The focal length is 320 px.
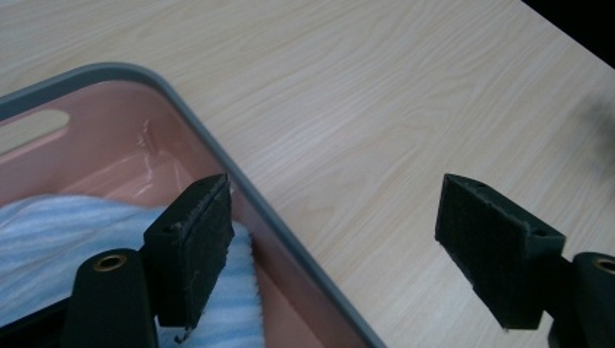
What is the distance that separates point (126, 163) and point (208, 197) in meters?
0.209

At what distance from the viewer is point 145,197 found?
0.245 metres

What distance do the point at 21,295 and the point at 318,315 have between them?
0.180 metres

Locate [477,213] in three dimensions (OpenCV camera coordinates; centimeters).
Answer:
(4.5, 1.0, 8.2)

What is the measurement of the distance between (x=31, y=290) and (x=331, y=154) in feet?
0.760

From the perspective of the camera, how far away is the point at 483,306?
0.254 meters

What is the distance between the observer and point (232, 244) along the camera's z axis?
20.1 cm

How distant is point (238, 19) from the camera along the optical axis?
34.7 centimetres

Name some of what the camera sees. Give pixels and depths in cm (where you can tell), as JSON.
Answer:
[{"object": "bin", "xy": [218, 155]}, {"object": "bare wooden table", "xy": [377, 109], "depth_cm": 32.8}, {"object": "blue-and-white striped cloth", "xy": [50, 245], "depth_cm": 21.0}]

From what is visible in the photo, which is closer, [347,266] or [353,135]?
[347,266]

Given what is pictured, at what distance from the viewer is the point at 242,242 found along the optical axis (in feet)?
0.666

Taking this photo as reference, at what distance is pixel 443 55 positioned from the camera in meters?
0.387

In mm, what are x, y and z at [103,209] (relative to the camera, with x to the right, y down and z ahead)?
(-146, 25, 224)

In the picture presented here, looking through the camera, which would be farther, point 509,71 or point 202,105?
point 509,71

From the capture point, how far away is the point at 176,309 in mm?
69

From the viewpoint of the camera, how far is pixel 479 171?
31.5 cm

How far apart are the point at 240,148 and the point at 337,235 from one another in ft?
0.373

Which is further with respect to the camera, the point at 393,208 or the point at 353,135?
the point at 353,135
